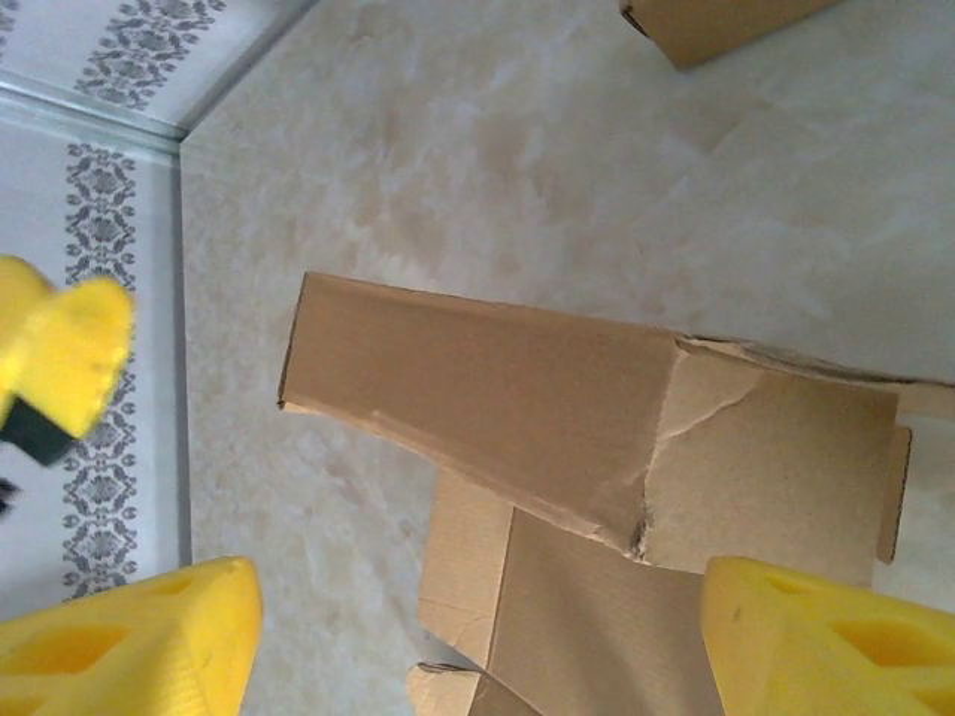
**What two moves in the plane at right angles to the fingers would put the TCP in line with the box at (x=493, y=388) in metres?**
Shift 0.004 meters to the right and 0.001 meters up.

